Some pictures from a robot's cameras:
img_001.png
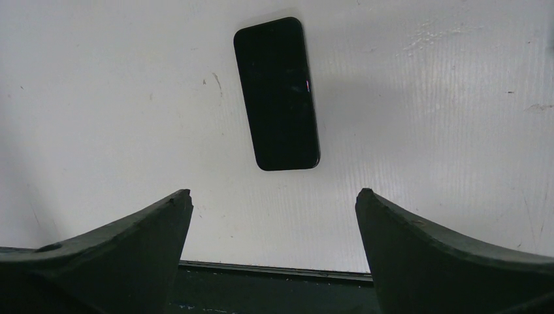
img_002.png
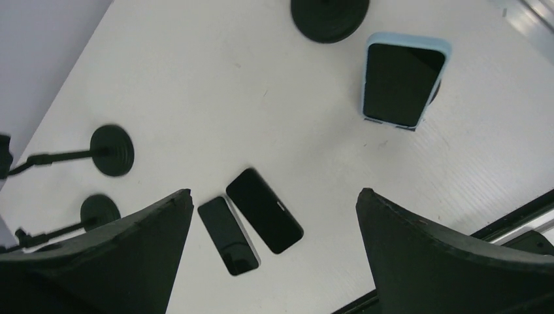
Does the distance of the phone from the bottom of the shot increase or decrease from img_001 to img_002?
Decrease.
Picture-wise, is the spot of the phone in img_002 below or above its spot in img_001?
Below.
